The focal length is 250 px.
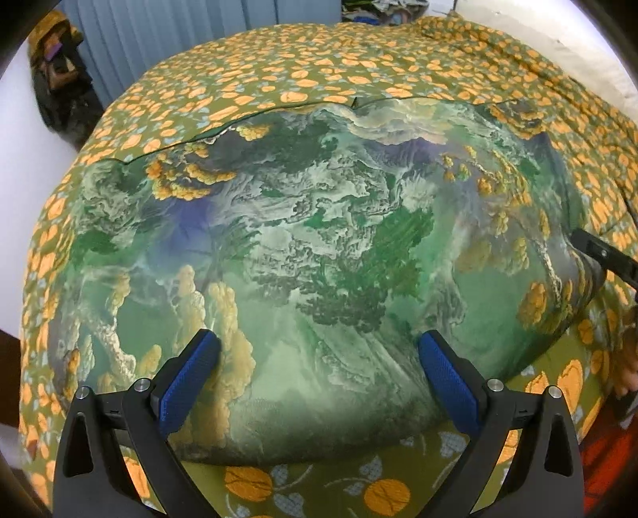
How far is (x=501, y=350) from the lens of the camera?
95mm

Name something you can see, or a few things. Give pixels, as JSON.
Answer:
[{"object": "large green garment", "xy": [319, 255]}]

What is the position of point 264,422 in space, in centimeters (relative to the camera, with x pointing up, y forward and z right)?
(-6.9, 8.9, -2.2)

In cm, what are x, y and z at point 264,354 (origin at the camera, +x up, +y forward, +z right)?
(-4.1, 10.5, -2.4)

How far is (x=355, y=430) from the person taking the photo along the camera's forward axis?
0.087 metres

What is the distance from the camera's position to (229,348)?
0.351 feet

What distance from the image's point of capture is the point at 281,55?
441 millimetres

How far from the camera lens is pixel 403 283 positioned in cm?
12.1

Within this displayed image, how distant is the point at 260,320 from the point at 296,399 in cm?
4.1

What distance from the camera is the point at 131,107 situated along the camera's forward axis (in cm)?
38.8

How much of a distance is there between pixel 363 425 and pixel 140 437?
0.085 m

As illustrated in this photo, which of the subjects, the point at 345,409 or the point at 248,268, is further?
the point at 248,268

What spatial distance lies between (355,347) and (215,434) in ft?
0.256

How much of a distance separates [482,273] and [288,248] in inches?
4.40

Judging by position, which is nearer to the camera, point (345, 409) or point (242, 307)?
point (345, 409)

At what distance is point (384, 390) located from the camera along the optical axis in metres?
0.095

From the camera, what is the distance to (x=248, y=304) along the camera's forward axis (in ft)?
0.389
